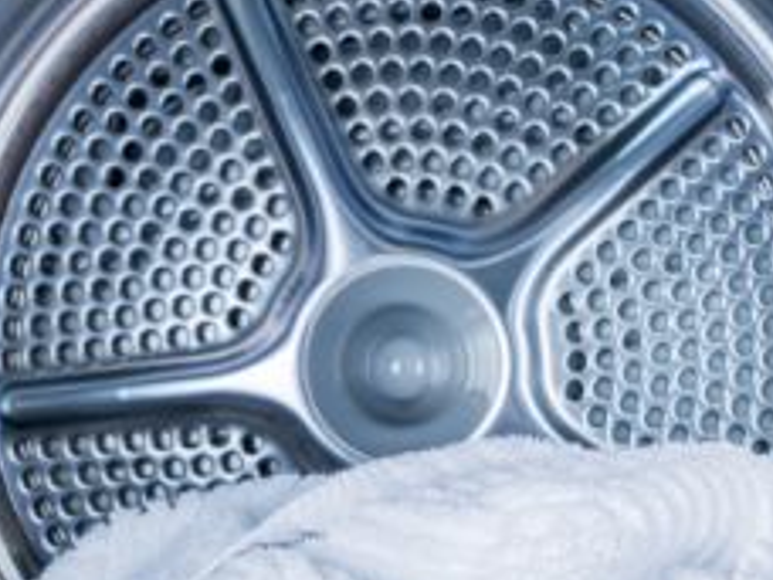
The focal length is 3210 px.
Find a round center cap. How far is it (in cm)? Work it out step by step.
Position in the image: (405, 357)
Endpoints: (306, 384), (500, 334)
Apparent size = √((500 − 306)² + (384 − 334)²) = 200 px
True size ≈ 8.4 cm
Distance from the camera = focal length × true size / apparent size = 3210 × 8.4 / 200 = 134.8 cm
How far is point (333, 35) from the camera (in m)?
1.331
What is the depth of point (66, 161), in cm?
132.7
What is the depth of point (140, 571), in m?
1.232
